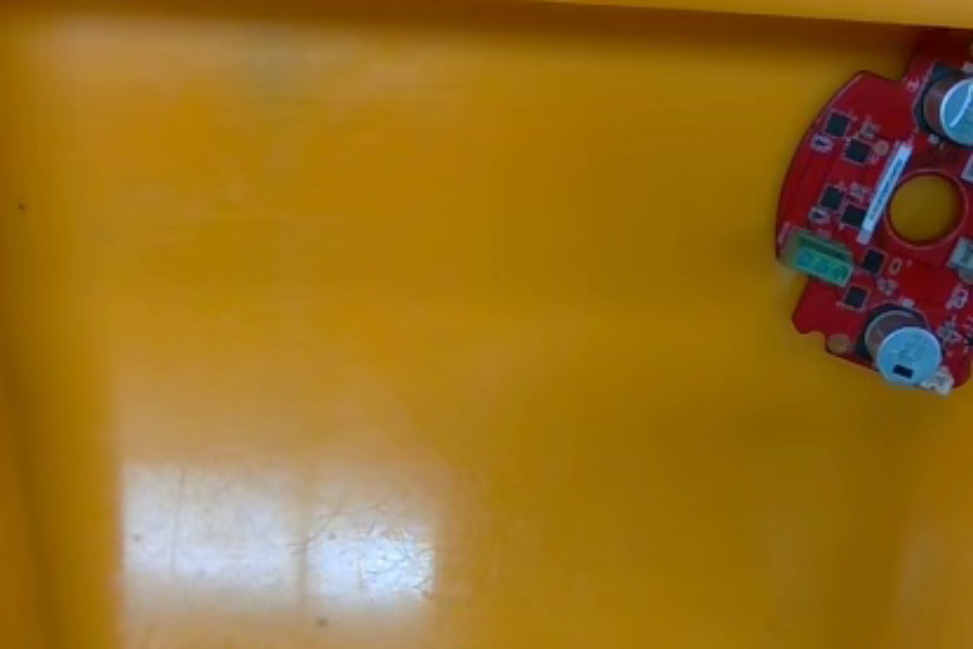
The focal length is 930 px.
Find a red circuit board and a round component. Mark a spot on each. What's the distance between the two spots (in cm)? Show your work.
Red circuit board: pixel (847, 151), depth ≈ 23.6 cm
Round component: pixel (962, 109), depth ≈ 21.6 cm
Offset in the image plane ≈ 2.2 cm
Depth offset = 23.6 − 21.6 = 2.0 cm
Distance = √(offset in the image plane² + depth offset²) = √(2.2² + 2.0²) = 3.0 cm
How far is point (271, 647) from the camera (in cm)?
29.0
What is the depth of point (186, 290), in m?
0.246
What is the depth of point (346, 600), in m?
0.285
